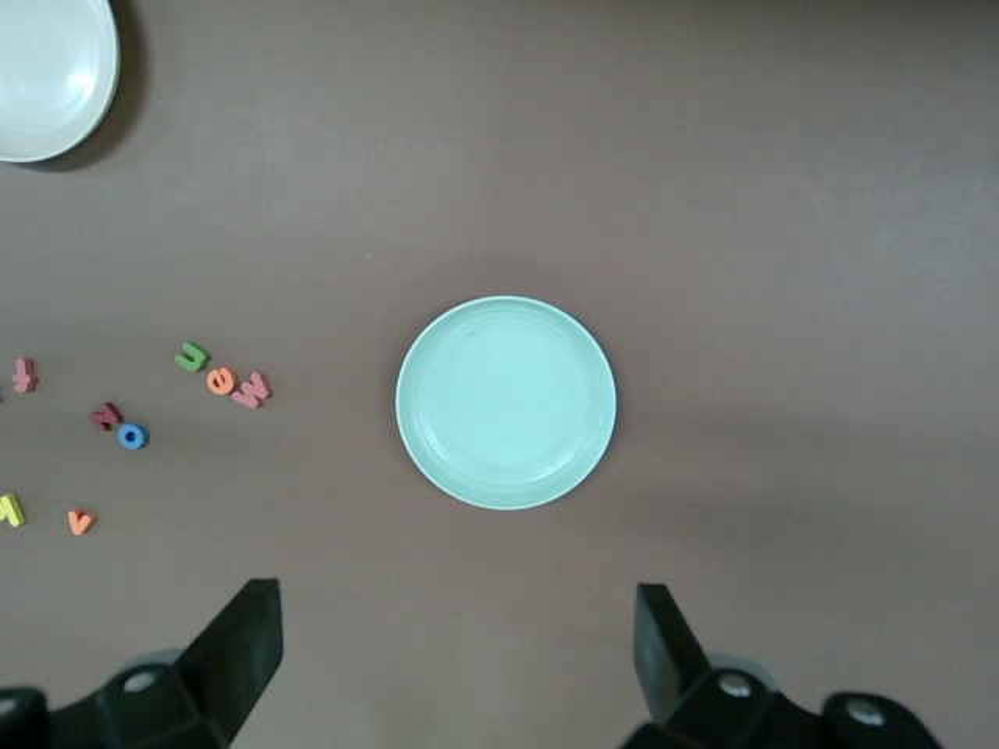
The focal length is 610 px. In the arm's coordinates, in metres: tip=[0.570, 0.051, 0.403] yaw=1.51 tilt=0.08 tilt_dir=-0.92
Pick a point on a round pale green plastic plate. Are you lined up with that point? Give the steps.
Round pale green plastic plate: pixel (504, 394)
Going straight down, the gripper lands at: (512, 369)
Gap right in the image ~ -0.008 m
Gap up in the image ~ -0.024 m
Image right, in the arm's axes = (cos(yaw), sin(yaw)) = (cos(1.51), sin(1.51)) = (0.061, 0.998)
Image up, in the arm's axes = (-sin(yaw), cos(yaw)) = (-0.998, 0.061)
Move = gap right * image right + gap up * image up = -0.008 * (0.061, 0.998) + (-0.024) * (-0.998, 0.061) = (0.023, -0.009) m
Goal = tip + move = (0.570, 0.051) + (0.023, -0.009) = (0.593, 0.042) m
Length of the move = sqrt(0.023**2 + (-0.009)**2) = 0.025 m
Lined up (within 0.02 m)? 0.025 >= 0.02, so no
